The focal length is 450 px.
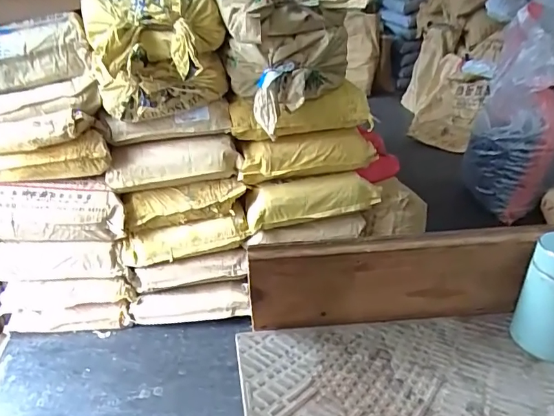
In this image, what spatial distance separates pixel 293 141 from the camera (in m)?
1.389

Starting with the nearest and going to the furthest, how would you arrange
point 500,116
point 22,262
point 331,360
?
point 331,360
point 22,262
point 500,116

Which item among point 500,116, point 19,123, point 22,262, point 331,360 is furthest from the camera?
point 500,116

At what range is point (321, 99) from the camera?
1.341 metres

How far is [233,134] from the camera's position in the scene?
4.470 feet

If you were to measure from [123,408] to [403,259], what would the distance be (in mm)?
1080

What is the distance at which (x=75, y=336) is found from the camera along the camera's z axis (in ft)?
4.806

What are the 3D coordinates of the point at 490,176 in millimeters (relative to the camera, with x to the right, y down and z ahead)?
(1005, -150, 2241)

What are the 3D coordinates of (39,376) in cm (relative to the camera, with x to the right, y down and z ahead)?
(-73.1, 51.9, 133.7)

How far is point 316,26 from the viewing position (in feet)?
4.064

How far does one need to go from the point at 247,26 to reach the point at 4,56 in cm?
64.3

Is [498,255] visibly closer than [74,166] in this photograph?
Yes

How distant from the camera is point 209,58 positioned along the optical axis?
122.0cm

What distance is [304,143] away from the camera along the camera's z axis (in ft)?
4.583

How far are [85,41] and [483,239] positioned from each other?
1.082 meters

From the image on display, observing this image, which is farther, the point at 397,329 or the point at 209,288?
the point at 209,288

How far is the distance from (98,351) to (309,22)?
1197mm

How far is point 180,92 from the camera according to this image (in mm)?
1217

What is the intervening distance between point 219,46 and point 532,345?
106.2 cm

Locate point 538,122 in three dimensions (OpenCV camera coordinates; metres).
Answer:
(1.132, -0.374, 2.068)

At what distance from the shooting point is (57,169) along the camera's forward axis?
1.229 m

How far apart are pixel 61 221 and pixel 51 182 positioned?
0.394 ft

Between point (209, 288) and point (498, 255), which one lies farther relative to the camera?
point (209, 288)
